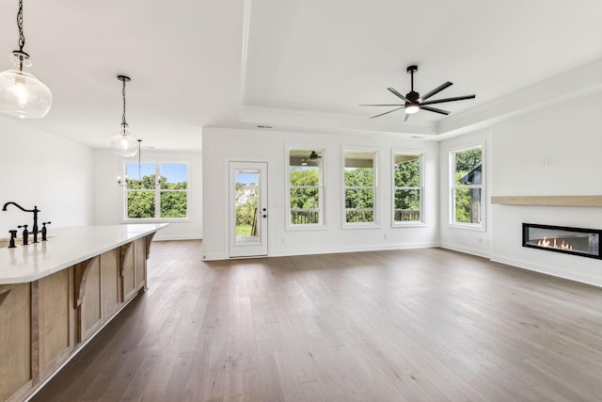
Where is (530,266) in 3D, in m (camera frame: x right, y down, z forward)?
(4.02, 1.15, 4.86)

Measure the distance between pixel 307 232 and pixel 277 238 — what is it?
680 mm

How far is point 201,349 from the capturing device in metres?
2.34

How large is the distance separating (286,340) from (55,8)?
10.8 ft

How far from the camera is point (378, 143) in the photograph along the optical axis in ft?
22.3

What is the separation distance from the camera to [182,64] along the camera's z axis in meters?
3.12

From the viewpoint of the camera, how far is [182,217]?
8.84 m

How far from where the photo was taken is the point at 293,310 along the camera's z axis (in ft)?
10.3

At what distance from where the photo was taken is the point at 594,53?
3477 mm

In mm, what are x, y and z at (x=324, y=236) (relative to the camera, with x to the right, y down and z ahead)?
(552, 823, 6406)

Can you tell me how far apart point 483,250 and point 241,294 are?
518 cm

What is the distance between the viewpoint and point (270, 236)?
6059 mm

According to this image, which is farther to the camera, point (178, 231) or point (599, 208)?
point (178, 231)

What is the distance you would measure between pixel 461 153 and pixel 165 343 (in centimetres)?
698

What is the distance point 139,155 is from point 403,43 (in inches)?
313

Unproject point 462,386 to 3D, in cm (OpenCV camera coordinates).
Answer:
(109, 125, 187)

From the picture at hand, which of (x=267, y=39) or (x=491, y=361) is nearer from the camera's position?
(x=491, y=361)

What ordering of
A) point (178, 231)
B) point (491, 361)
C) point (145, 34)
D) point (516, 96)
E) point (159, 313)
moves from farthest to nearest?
point (178, 231), point (516, 96), point (159, 313), point (145, 34), point (491, 361)

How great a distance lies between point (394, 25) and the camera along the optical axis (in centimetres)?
291

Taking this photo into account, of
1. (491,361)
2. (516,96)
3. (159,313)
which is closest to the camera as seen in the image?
(491,361)

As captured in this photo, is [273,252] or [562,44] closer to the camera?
[562,44]

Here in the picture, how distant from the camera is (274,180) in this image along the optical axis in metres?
6.10

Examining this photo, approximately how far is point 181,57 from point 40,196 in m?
5.32
